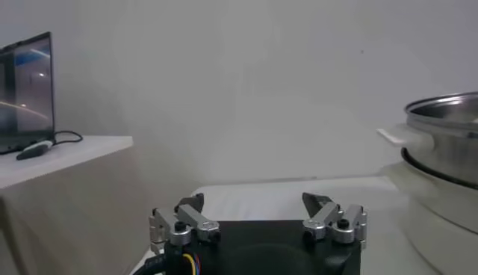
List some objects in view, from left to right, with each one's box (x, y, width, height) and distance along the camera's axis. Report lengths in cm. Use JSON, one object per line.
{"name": "black laptop", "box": [0, 33, 55, 121], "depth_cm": 61.5}
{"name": "computer mouse", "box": [16, 140, 37, 21], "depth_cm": 45.6}
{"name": "metal steamer pot", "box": [377, 92, 101, 97], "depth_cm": 28.8}
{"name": "white electric cooker", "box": [382, 161, 96, 113], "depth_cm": 30.8}

